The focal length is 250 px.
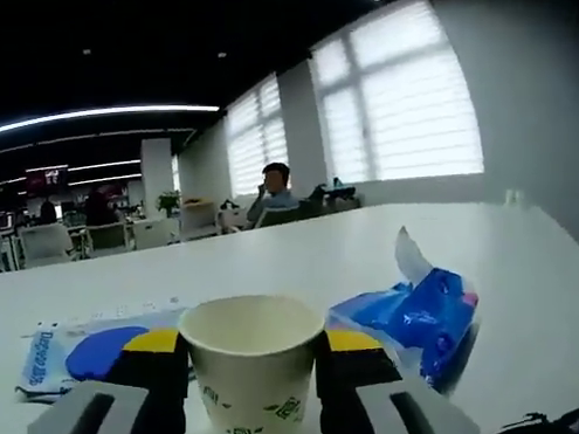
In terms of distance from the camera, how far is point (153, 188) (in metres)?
4.797

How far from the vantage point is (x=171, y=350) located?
0.076m

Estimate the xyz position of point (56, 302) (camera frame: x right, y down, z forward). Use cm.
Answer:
(-41.8, 16.2, 28.1)

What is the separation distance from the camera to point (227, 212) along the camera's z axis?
10.264 feet

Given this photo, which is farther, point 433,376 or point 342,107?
point 342,107

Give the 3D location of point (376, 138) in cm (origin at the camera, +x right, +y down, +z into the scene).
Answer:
(93.4, -81.6, 242.6)

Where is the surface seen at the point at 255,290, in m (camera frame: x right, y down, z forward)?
(-0.051, 0.115, 0.372)

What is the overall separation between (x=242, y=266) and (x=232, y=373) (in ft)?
1.456

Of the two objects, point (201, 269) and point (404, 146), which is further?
point (404, 146)

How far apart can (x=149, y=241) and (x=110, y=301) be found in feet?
8.709

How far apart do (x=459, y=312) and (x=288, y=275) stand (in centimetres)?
31.4

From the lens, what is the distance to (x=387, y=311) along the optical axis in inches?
6.42

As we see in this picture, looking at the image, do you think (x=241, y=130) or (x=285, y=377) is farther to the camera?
(x=241, y=130)

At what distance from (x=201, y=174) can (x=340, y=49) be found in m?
4.321

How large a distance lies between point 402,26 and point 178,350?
9.651 ft

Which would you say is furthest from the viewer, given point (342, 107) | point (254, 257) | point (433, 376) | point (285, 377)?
point (342, 107)

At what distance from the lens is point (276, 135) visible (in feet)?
12.003

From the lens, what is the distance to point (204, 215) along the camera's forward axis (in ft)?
9.688

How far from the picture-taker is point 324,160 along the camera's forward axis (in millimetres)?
2997

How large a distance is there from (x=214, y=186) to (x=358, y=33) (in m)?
4.305

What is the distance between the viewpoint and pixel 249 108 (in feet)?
13.592

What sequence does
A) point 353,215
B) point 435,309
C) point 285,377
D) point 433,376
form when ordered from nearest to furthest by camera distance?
point 285,377 → point 433,376 → point 435,309 → point 353,215

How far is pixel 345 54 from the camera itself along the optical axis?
2472mm
